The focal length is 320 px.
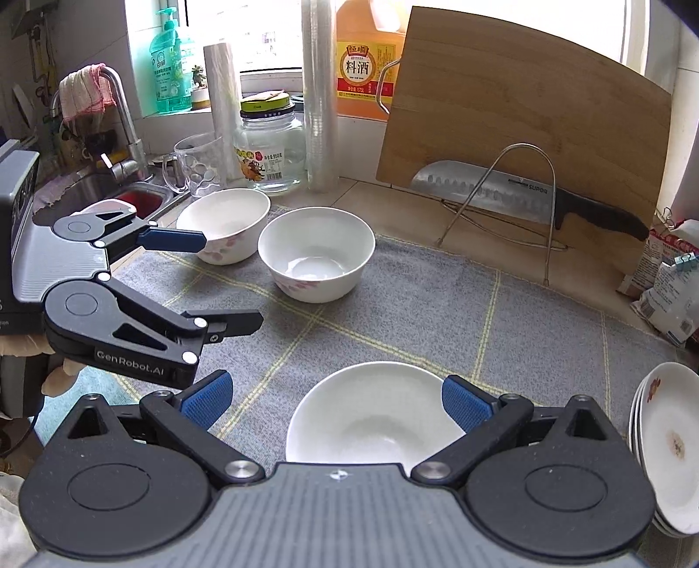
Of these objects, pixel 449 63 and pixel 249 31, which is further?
pixel 249 31

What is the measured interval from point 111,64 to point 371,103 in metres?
0.733

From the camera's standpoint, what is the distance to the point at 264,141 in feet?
1.350

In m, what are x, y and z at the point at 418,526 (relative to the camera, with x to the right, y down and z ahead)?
(0.013, 0.035, 0.041)

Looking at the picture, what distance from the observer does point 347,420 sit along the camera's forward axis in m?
0.212

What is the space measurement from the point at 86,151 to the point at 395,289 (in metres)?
1.057

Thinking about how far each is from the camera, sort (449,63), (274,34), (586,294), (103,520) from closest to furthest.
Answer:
(103,520) → (449,63) → (586,294) → (274,34)

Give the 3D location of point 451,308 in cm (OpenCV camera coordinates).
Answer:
(11.1, 0.9, 30.7)

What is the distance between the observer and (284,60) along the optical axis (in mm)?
538

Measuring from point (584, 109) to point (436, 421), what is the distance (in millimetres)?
365

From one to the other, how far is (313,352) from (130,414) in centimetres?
20.4

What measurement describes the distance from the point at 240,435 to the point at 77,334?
0.150 metres

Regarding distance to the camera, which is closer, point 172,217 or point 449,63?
point 449,63

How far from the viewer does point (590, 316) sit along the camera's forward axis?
0.294 m

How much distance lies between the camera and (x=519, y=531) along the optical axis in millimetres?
35

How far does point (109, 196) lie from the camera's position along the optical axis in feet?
1.770

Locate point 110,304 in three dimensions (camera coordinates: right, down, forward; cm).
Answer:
(-11.1, 0.3, 13.1)

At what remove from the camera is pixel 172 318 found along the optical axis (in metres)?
0.148

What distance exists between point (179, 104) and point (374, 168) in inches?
19.97

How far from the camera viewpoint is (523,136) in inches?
11.24

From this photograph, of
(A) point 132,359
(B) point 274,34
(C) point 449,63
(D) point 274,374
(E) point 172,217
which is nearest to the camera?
(A) point 132,359

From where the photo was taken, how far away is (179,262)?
36.2 cm

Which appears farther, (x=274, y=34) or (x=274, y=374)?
(x=274, y=34)
